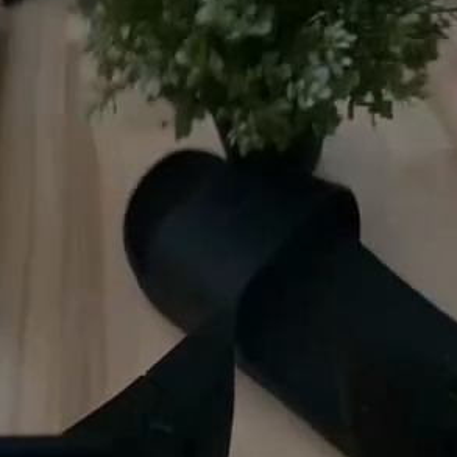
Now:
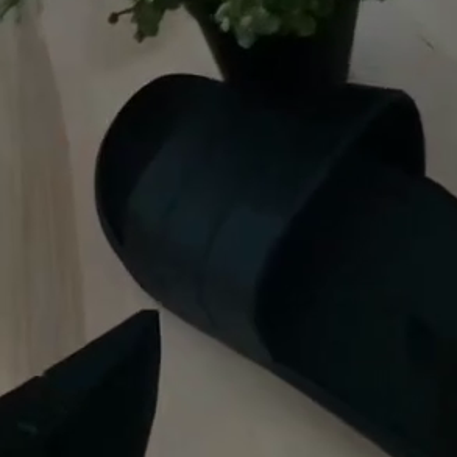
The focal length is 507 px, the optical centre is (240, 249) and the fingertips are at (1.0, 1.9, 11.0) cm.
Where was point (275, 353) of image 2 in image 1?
[248, 355]
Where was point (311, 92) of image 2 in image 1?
[287, 184]
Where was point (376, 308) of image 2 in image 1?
[318, 332]
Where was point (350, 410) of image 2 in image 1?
[295, 400]
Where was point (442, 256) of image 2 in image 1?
[364, 301]
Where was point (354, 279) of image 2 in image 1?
[305, 311]
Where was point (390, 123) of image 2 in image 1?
[335, 206]
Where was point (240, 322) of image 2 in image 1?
[225, 330]
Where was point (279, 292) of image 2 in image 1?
[253, 313]
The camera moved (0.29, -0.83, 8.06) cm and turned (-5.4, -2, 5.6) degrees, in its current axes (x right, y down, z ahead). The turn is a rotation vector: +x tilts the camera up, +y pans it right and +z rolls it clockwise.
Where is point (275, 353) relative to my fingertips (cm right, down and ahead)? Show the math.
Match in image 1: (248, 355)
Lens distortion: small
With the camera's turn undone = (248, 355) rotated by (5.4, 2, -5.6) degrees = (273, 304)
Shift in y = 304 − 353 = -49 px
Pixels from centre = 304 − 249 = 55 px
Depth = (focal length × move down − pixels from centre × move ahead) ÷ shift = (507 × (-0.83) − 55 × 8.06) ÷ (-49) = (-420.81 − 443.3) ÷ (-49) = -864.11 ÷ (-49) = 17.6 cm
Right of the camera = (x − centre x) × depth ÷ focal length = (275 − 240) × 17.6 ÷ 507 = 1.2 cm
Down from the camera = (y − centre y) × depth ÷ focal length = (353 − 249) × 17.6 ÷ 507 = 3.6 cm
From the fingertips = (right, down, depth) − fingertips = (1.2, 3.6, 17.6) − (1.0, 1.9, 11.0) = (0.2, 1.7, 6.6) cm
Is that point where the fingertips would close? no
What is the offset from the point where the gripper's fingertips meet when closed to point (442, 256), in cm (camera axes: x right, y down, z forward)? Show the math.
Match in image 1: (364, 301)
Lens distortion: small
With the camera's turn undone = (364, 301) rotated by (5.4, 2, -5.6) degrees = (385, 240)
Shift in x = 385 − 442 = -57 px
Pixels from centre = 385 − 240 = 145 px
Depth = (focal length × move right − pixels from centre × move ahead) ÷ shift = (507 × 0.29 − 145 × 8.06) ÷ (-57) = (147.03 − 1168.7) ÷ (-57) = -1021.67 ÷ (-57) = 17.9 cm
Right of the camera = (x − centre x) × depth ÷ focal length = (442 − 240) × 17.9 ÷ 507 = 7.1 cm
Down from the camera = (y − centre y) × depth ÷ focal length = (256 − 249) × 17.9 ÷ 507 = 0.2 cm
From the fingertips = (right, down, depth) − fingertips = (7.1, 0.2, 17.9) − (1.0, 1.9, 11.0) = (6.1, -1.7, 6.9) cm
Is that point where the fingertips would close? no
